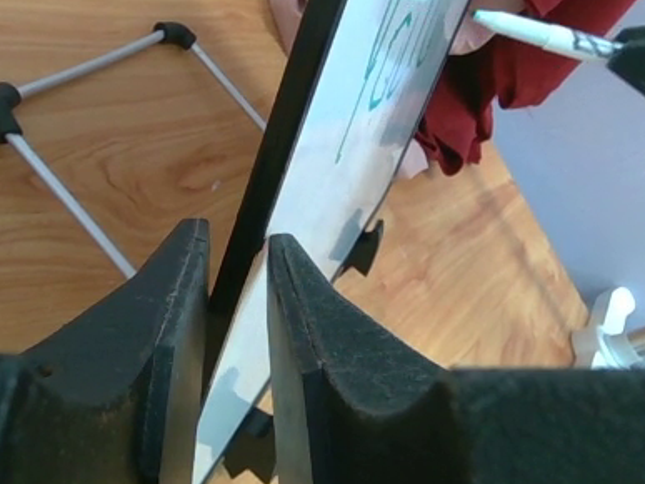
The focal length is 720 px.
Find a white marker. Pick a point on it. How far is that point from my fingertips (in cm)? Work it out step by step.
Where the fingertips would meet: at (236, 242), depth: about 14.9 cm
White marker: at (552, 37), depth: about 27.7 cm
Ahead = object depth - fingertip depth = 27.7 - 14.9 = 12.8 cm
Right of the fingertips: about 12.2 cm
Down from the fingertips: about -6.3 cm
Total distance = sqrt(ahead^2 + right^2 + down^2) = sqrt(12.8^2 + 12.2^2 + (-6.3)^2) = 18.8 cm
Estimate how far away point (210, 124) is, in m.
0.38
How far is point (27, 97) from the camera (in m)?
0.28
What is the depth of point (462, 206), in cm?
61.3
